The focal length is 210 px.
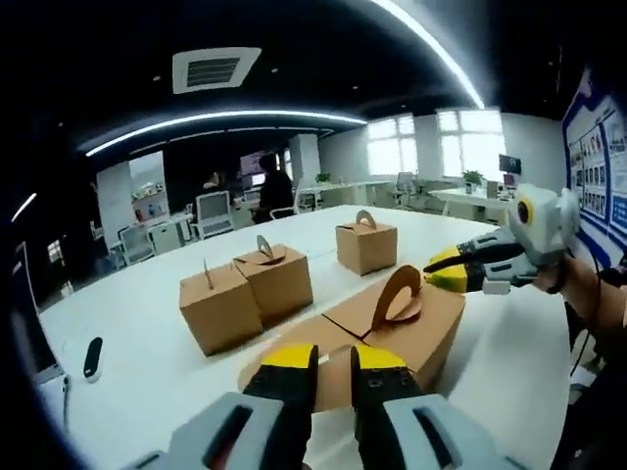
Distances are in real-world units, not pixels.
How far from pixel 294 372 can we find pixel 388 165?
17.768ft

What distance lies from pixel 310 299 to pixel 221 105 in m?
3.767

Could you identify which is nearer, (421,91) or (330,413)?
(330,413)

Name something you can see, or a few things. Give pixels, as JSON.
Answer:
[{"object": "smooth white glossy table", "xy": [147, 362]}]

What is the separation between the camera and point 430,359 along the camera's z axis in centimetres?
11.6

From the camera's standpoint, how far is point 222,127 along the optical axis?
361.6 cm

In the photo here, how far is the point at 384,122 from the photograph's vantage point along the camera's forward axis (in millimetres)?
4427

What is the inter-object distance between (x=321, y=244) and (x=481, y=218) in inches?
124.35

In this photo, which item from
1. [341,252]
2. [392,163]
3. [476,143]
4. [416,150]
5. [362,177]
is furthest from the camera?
[362,177]

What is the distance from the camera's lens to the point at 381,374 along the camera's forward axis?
0.075 metres

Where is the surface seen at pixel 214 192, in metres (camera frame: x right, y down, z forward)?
(-1.361, -0.699, 2.116)

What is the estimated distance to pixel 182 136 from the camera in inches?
123.43

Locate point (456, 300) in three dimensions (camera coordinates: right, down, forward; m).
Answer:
(0.117, 0.045, 0.162)

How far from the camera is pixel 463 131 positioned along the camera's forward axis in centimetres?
314.2

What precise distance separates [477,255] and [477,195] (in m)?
2.215

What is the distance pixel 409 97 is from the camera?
3085 mm

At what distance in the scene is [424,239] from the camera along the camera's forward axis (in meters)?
0.566
